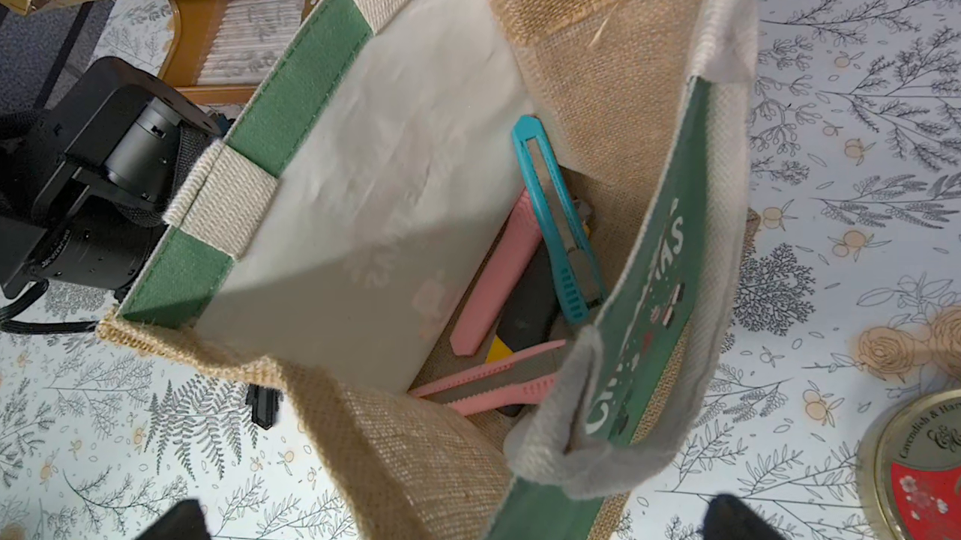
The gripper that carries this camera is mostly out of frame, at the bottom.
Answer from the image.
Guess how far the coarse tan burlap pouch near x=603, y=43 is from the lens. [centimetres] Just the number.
22.7

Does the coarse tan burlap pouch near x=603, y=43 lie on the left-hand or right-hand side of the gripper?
right

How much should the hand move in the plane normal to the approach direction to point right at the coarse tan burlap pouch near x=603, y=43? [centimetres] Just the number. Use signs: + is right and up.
(6.7, 6.0)

